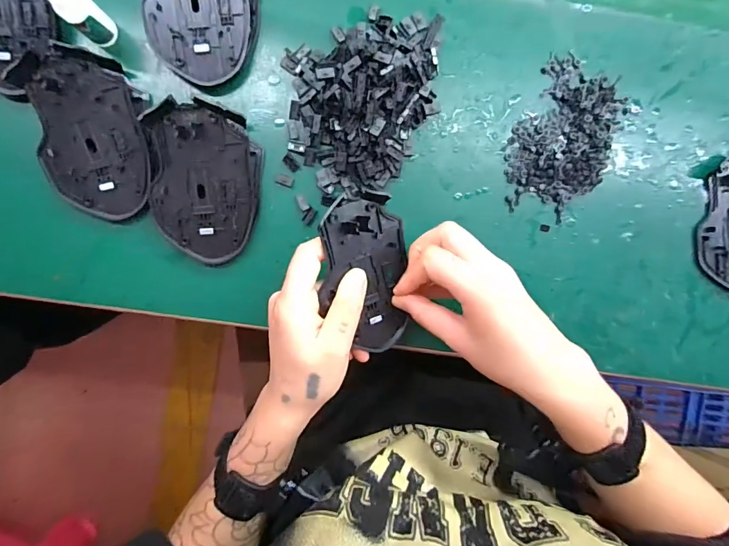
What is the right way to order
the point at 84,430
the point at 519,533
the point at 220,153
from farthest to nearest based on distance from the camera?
the point at 84,430
the point at 220,153
the point at 519,533

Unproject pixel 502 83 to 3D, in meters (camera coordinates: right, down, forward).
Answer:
(0.112, -0.155, 0.344)

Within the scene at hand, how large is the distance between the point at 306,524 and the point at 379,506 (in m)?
0.051

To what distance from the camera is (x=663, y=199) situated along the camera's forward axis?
0.360 meters

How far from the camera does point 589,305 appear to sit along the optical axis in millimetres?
370

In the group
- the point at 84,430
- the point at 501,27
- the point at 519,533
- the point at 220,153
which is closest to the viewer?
the point at 519,533

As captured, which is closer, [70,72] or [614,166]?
[70,72]

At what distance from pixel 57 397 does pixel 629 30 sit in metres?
1.400

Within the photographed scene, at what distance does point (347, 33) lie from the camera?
328mm

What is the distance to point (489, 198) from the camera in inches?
13.79

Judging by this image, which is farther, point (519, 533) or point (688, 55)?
point (688, 55)

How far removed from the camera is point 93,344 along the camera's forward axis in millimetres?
1156

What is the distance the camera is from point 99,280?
34.0cm

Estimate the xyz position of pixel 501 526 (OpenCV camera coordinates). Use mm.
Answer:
(89, 165, 275)

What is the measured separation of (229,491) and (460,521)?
6.77 inches

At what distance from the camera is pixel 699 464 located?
2.172 feet

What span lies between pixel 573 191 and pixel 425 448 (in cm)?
25.1

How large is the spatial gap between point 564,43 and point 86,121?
37.4 centimetres

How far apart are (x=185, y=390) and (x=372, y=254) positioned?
3.081ft

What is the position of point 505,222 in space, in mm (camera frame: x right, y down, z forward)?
(119, -42, 354)

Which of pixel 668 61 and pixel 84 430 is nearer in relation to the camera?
pixel 668 61

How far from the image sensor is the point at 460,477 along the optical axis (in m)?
0.364

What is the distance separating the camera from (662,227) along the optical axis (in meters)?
0.362
